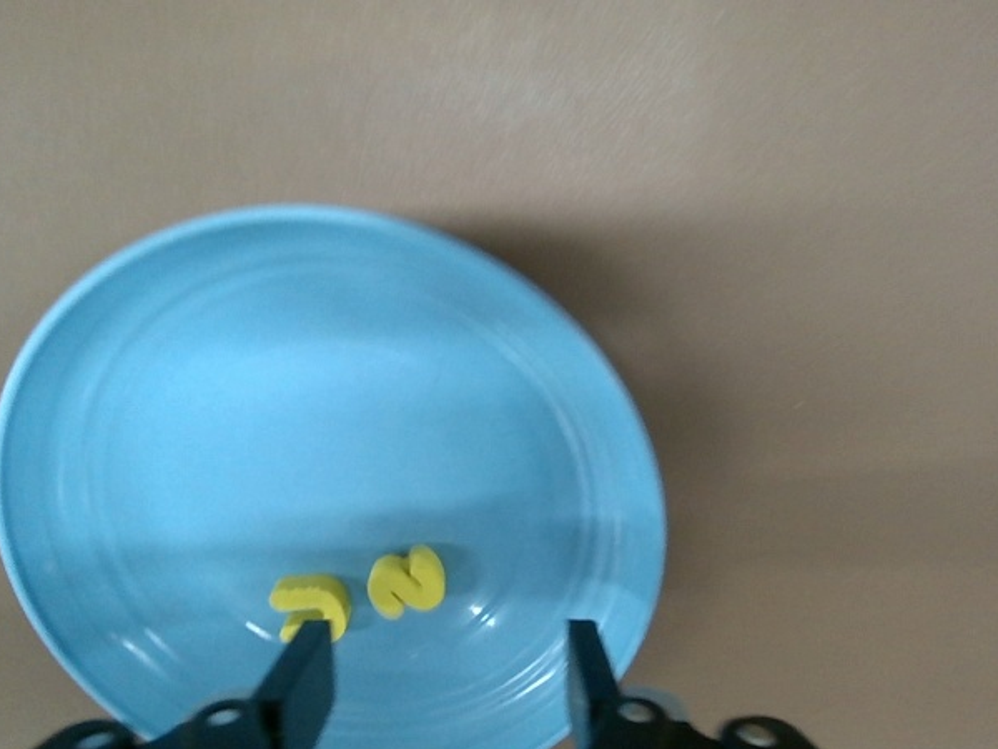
The approach depth from the fingertips to the blue plate at 286,383 is about 3.1 centimeters.
The horizontal and vertical correction to target the blue plate at 286,383 is 4.9 centimeters to the left and 6.7 centimeters up.
